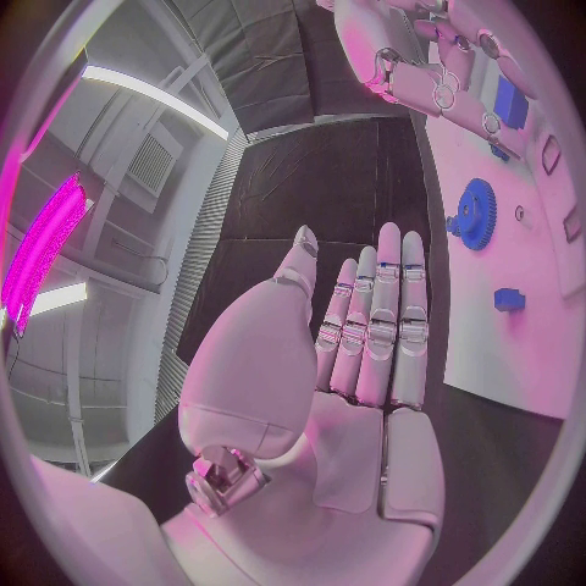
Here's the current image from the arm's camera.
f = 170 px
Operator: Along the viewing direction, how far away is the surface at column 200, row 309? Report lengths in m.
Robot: Its depth is about 1.067 m.
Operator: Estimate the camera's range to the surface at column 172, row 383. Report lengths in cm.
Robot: Approximately 117.5 cm.
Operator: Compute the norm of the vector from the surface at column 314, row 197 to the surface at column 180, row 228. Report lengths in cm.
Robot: ~155.9 cm
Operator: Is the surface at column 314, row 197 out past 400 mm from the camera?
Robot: Yes.
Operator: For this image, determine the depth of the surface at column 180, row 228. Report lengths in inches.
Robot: Depth: 59.8 in.
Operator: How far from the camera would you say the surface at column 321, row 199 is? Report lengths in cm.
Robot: That's 81.5 cm.
